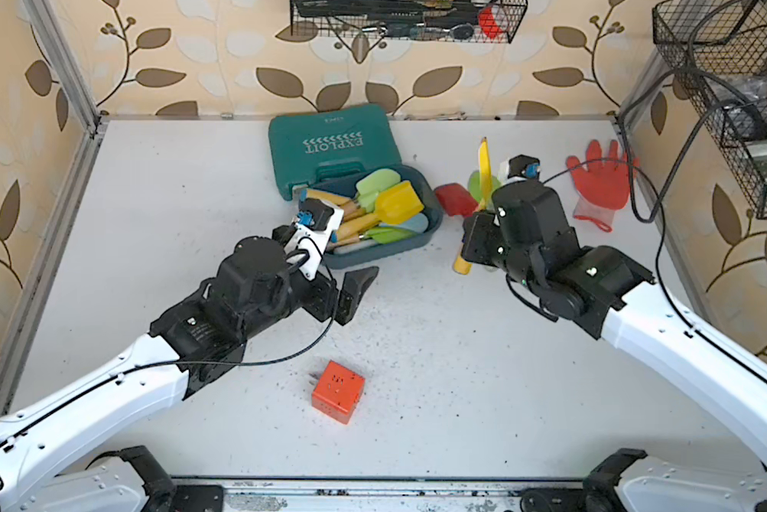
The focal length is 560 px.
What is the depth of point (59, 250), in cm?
104.3
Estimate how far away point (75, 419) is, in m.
0.47
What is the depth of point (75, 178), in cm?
119.2
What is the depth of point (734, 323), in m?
0.96
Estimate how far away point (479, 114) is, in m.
1.25
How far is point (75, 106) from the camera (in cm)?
121.1
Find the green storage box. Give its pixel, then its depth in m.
(320, 149), 1.108 m
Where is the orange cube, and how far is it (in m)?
(338, 392), 0.808 m
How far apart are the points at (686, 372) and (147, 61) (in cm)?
102.3
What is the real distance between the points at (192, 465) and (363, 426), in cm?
25.3
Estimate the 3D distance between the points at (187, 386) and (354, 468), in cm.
37.9
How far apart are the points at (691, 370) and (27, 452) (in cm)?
54.7
